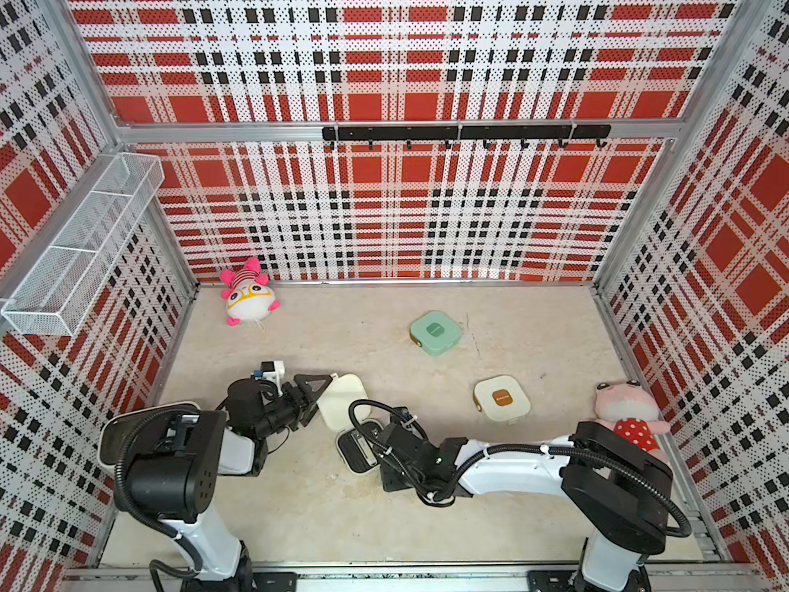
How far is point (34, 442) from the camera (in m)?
0.713
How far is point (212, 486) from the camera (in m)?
0.524
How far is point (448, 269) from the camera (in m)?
1.271
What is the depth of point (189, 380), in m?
1.048
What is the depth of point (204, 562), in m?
0.589
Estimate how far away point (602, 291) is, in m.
1.265
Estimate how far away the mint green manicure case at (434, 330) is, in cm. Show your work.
Edge pixels: (417, 313), (451, 348)
Real size ≈ 12.9 cm
Size in pixels = √((451 − 417)² + (348 − 313)²) = 49 px
Focal length ≈ 430 px
Depth = focal length × real size / size in pixels = 430 × 12.9 / 49 = 113.2 cm
